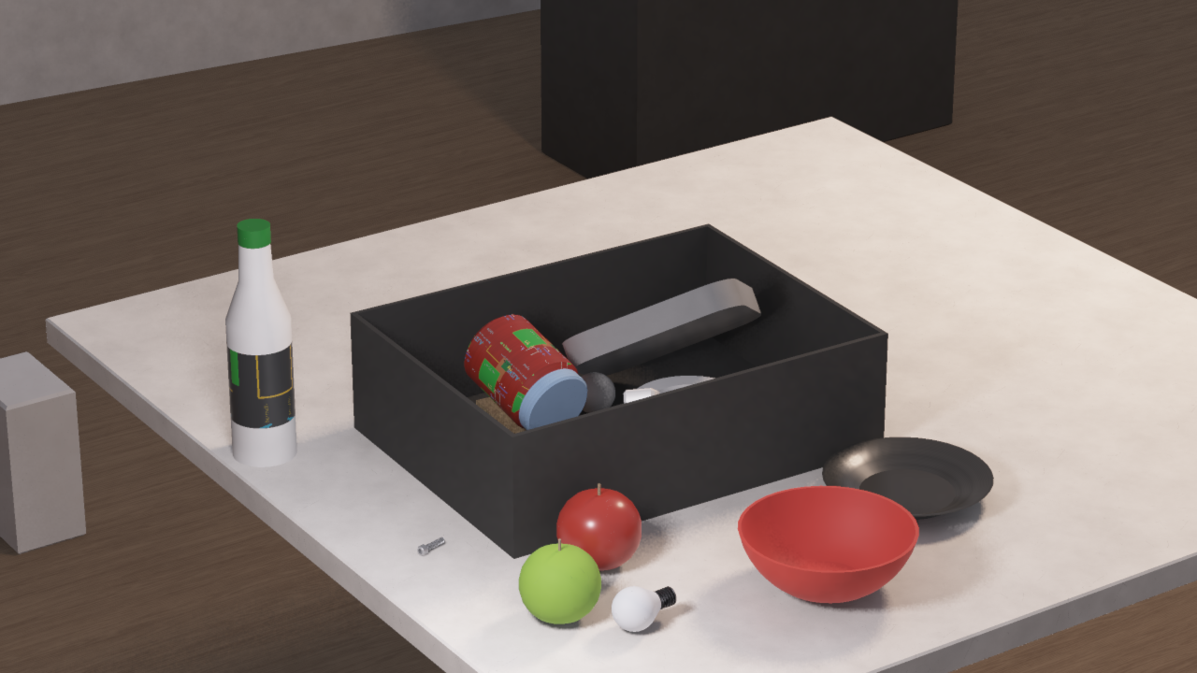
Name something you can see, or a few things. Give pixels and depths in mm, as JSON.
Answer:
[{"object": "jar", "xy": [525, 373], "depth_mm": 3004}, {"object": "bolt", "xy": [429, 546], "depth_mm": 2895}]

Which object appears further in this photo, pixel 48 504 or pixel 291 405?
pixel 48 504

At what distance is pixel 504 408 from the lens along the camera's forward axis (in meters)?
3.025

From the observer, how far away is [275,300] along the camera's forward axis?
2992 millimetres

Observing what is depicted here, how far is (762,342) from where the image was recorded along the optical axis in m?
3.210

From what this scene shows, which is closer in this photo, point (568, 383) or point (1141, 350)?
point (568, 383)

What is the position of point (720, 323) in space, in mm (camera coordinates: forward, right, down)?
(3118, 116, -12)

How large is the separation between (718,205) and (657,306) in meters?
0.579

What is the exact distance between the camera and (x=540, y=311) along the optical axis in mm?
3179

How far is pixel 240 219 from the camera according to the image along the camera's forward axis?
5.288 m

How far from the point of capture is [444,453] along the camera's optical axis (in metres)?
2.960

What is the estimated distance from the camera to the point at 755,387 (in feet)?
9.721

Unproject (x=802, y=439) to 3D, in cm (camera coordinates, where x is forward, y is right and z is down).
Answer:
(301.7, 18.7, 9.5)

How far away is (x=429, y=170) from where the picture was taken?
5472mm

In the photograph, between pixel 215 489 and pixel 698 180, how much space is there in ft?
3.520

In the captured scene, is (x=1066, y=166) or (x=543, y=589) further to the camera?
(x=1066, y=166)

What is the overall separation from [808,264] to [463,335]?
481mm

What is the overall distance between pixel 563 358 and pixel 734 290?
0.563 feet
